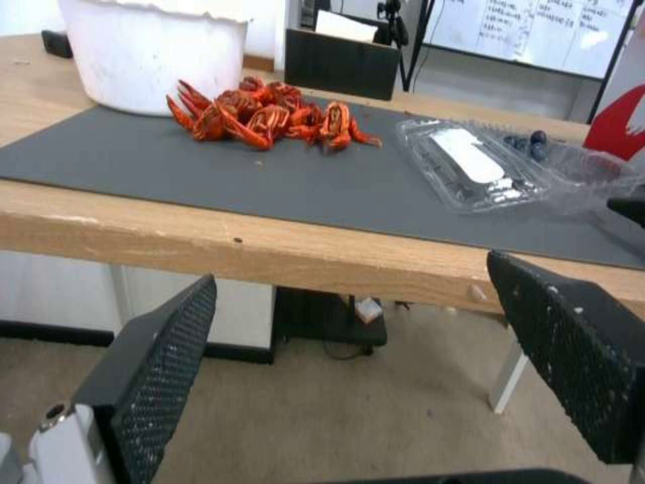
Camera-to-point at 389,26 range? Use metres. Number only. 1.801
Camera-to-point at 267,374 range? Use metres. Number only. 1.135
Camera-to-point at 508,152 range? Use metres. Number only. 0.368
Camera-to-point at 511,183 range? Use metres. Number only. 0.310
